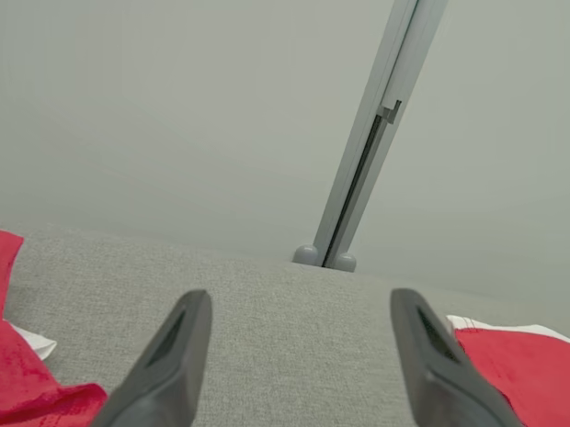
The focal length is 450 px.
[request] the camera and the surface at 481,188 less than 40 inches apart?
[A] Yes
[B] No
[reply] A
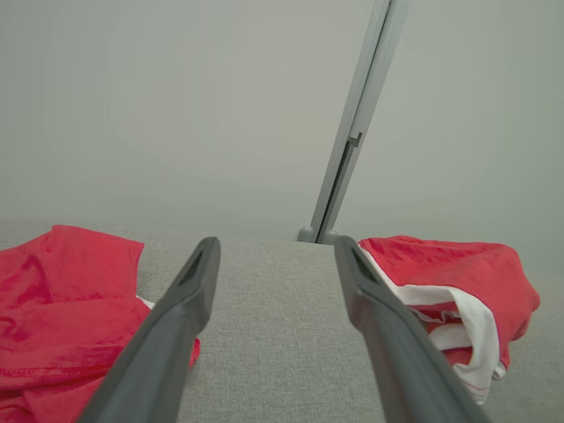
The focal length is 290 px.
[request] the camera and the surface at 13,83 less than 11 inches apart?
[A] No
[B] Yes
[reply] A
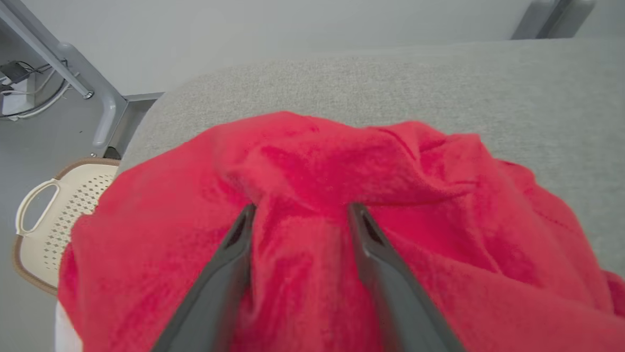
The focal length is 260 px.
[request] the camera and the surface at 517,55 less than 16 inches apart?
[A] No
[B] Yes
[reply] B
